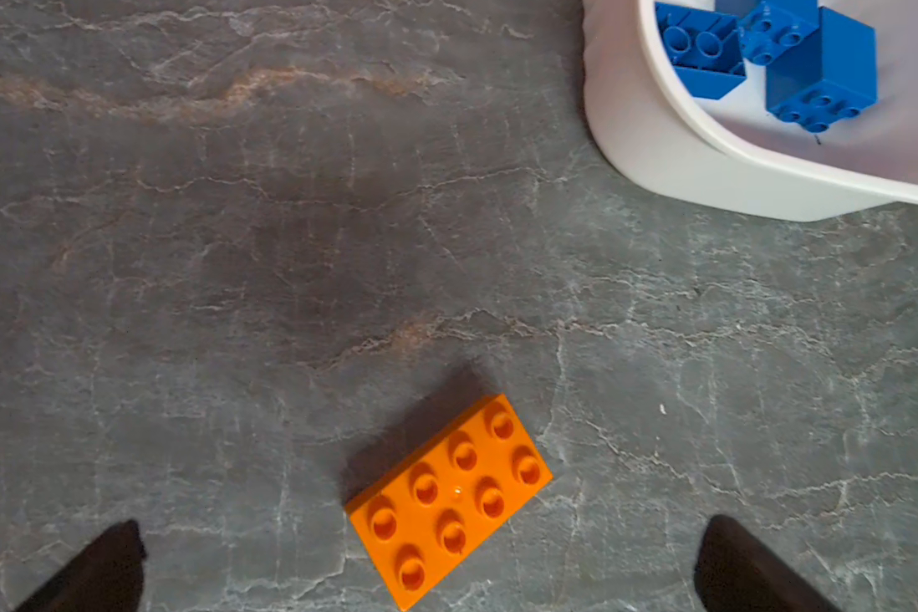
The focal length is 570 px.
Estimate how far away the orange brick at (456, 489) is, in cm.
17.7
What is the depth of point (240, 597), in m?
0.180
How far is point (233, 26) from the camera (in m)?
0.232
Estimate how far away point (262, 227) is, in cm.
21.3
